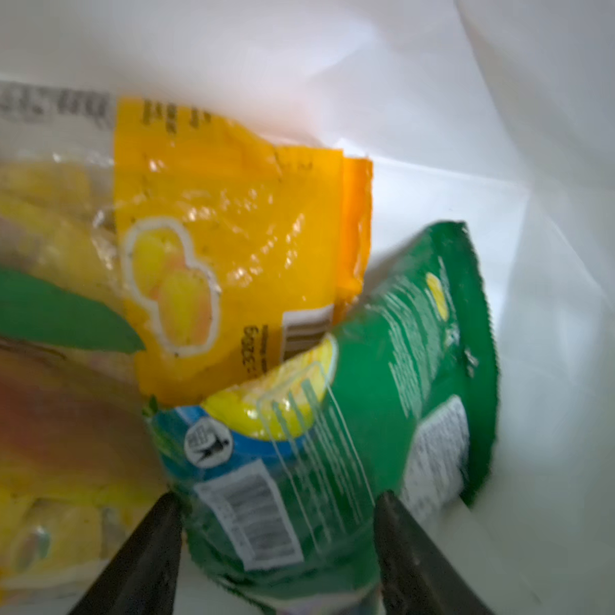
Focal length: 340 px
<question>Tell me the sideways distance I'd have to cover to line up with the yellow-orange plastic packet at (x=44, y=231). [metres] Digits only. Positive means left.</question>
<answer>0.063</answer>
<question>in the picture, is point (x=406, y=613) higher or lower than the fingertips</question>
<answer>lower</answer>
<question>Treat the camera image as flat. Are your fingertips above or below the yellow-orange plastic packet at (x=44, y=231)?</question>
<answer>below</answer>
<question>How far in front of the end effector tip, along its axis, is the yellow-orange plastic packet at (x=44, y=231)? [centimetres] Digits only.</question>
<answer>2.4</answer>
